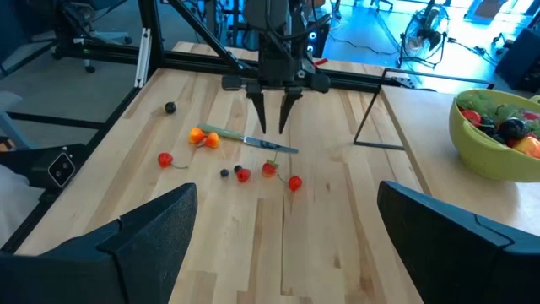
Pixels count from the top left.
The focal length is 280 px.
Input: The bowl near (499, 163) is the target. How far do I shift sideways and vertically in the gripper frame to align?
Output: Shift 24.5 cm to the right and 6.2 cm down.
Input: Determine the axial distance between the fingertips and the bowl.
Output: It's 18.1 cm.
